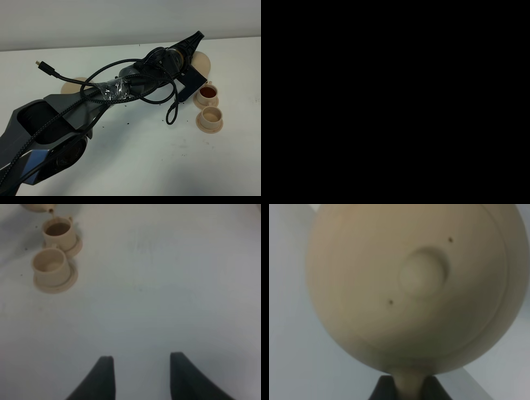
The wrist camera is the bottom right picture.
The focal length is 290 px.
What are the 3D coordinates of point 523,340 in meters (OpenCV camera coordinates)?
(0.095, 0.030, 0.224)

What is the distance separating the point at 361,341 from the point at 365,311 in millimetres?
12

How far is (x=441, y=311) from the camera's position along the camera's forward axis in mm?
99

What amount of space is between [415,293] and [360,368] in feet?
0.70

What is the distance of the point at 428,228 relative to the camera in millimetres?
92

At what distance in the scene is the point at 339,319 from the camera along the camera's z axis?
104mm

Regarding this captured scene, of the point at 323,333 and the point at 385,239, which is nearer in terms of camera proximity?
the point at 385,239

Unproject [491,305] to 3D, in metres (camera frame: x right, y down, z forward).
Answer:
(0.032, 0.001, 0.103)

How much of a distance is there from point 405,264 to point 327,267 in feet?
0.09

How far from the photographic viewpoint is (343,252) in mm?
97

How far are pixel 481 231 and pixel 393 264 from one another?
3.0cm

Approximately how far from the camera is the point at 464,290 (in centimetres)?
9.8

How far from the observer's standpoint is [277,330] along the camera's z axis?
293 millimetres

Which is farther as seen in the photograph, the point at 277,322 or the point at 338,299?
the point at 277,322

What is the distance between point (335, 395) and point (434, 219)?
0.24m

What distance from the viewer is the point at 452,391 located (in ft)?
0.92

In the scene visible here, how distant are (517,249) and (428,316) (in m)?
0.04

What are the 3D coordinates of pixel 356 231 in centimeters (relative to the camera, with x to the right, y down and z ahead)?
(-1.4, -2.2, 9.5)

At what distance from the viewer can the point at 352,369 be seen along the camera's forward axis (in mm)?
294

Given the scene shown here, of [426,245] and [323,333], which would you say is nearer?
[426,245]

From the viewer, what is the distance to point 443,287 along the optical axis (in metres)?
0.10
